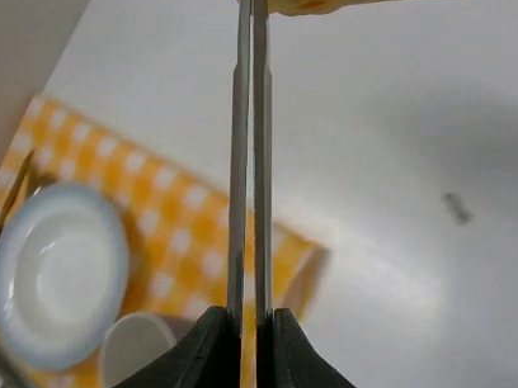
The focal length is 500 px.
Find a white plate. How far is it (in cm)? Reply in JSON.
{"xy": [59, 273], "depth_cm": 57.5}
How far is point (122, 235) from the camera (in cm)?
51.3
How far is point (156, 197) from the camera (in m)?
0.530
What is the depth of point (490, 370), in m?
0.388
